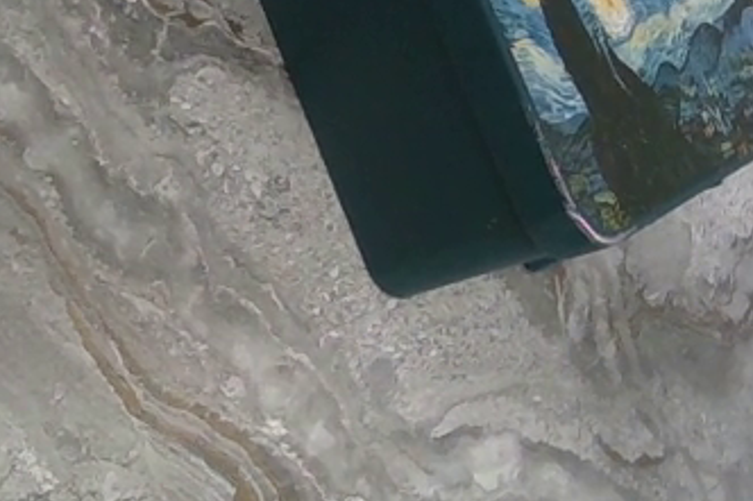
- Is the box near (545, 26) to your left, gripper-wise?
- nope
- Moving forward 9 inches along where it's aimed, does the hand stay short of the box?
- nope
